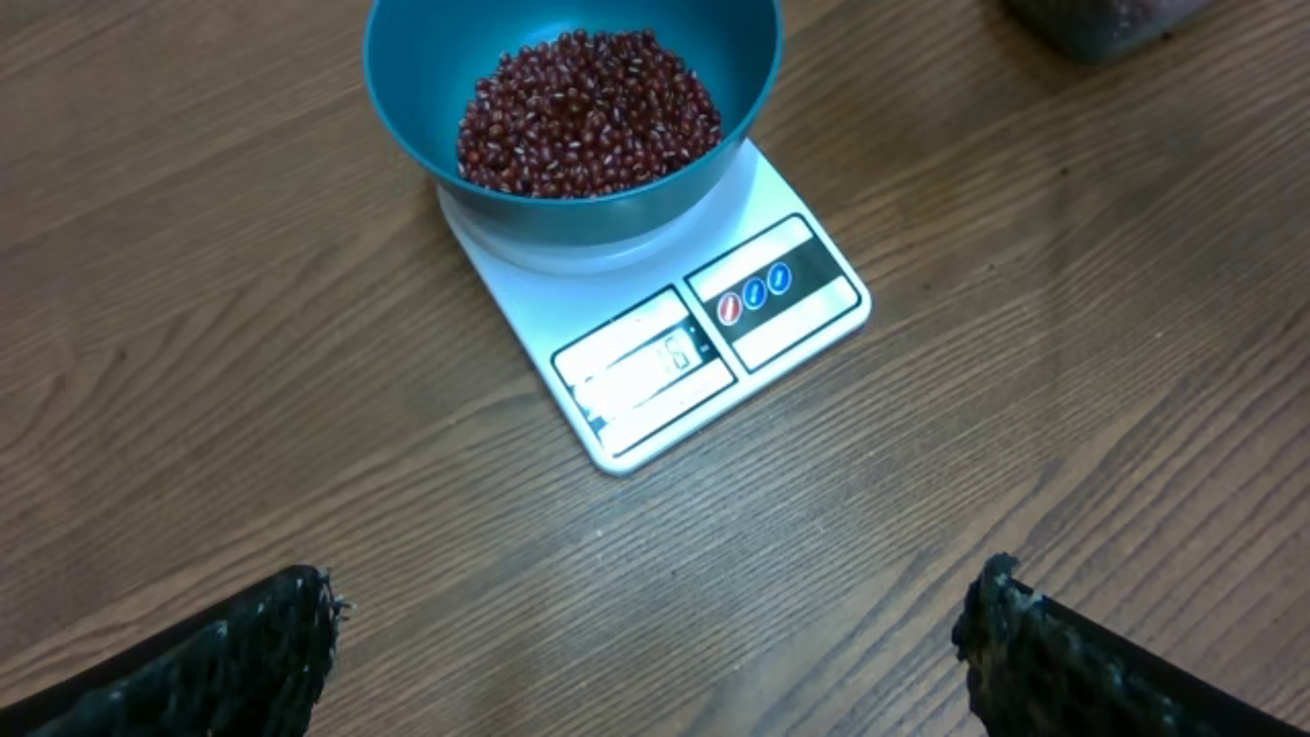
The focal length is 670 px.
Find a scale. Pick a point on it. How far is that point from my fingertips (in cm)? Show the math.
Where the fingertips would meet: pixel (651, 606), depth ≈ 9.5 cm
Scale: pixel (670, 318), depth ≈ 30.9 cm
Forward = object depth − fingertip depth = 30.9 − 9.5 = 21.4 cm
Right of the fingertips ≈ 0.7 cm
Down from the fingertips ≈ -5.8 cm
Distance = √(forward² + right² + down²) = √(21.4² + 0.7² + (-5.8)²) = 22.2 cm
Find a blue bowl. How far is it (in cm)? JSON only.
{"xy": [434, 39], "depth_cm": 29.6}
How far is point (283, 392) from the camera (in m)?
0.321
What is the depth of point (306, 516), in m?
0.300
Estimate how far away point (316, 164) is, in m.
0.368
